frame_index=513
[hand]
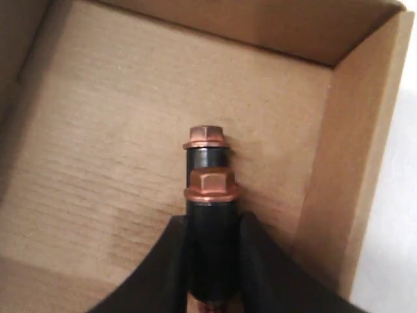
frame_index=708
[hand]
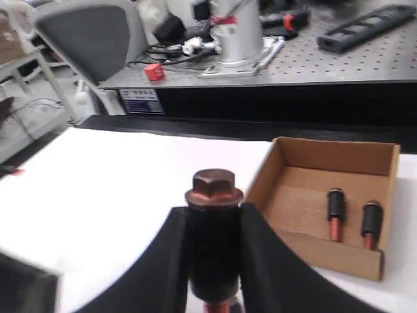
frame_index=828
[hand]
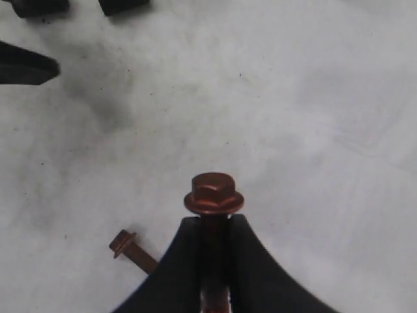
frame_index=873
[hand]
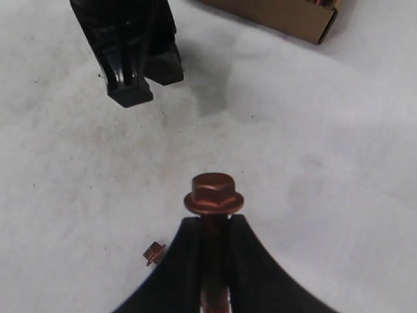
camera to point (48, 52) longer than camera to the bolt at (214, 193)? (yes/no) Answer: yes
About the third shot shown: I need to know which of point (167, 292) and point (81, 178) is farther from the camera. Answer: point (81, 178)
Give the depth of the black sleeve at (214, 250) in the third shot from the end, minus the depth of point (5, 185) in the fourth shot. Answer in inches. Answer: -6.8 in
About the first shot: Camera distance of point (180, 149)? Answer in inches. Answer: 5.4 in
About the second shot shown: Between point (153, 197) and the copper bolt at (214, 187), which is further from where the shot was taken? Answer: point (153, 197)
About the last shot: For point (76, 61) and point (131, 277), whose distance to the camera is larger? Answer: point (76, 61)
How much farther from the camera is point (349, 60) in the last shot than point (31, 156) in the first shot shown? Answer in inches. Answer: 6.1 in
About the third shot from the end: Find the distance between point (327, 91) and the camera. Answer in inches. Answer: 22.5 in
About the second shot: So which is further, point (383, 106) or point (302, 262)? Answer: point (383, 106)
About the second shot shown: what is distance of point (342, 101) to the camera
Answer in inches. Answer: 22.2 in
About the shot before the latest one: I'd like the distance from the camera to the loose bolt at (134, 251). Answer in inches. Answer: 8.5 in
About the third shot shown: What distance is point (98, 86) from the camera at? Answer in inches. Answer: 8.8 in
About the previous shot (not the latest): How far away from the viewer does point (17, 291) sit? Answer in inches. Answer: 8.5 in
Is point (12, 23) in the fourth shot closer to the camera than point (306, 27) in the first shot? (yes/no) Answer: no
